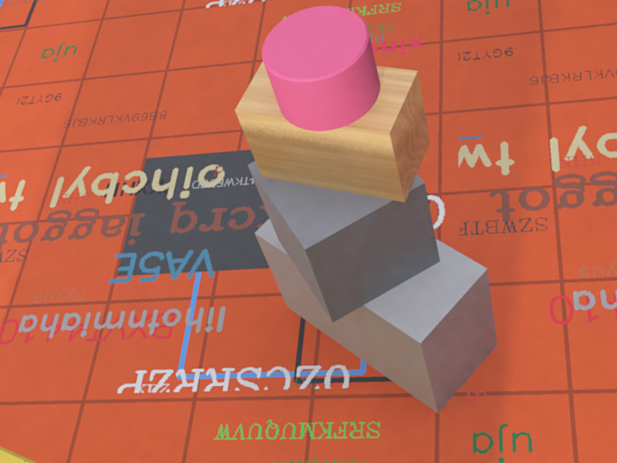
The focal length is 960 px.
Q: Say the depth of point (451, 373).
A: 35.9 cm.
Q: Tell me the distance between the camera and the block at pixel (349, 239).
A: 31.2 cm.
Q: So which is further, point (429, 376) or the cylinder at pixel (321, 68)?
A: Point (429, 376).
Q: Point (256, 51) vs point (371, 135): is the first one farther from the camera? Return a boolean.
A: True
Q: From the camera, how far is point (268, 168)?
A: 32.2 cm.
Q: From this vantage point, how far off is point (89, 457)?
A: 39.1 cm.
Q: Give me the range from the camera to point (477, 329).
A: 35.8 cm.
